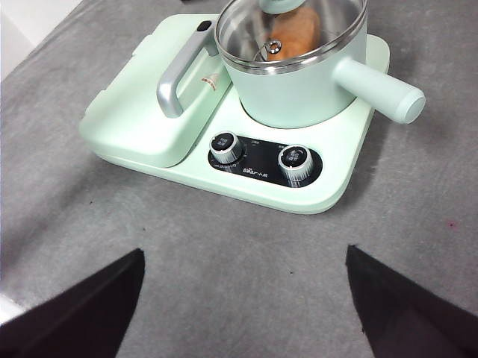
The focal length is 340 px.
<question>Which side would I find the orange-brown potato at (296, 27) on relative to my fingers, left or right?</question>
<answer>right</answer>
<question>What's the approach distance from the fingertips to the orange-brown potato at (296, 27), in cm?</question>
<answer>27.2 cm</answer>
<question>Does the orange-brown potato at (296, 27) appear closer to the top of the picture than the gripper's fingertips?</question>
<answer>yes</answer>
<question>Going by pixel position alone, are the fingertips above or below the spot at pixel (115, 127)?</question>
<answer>below</answer>
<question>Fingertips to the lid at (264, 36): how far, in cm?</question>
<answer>29.5 cm</answer>
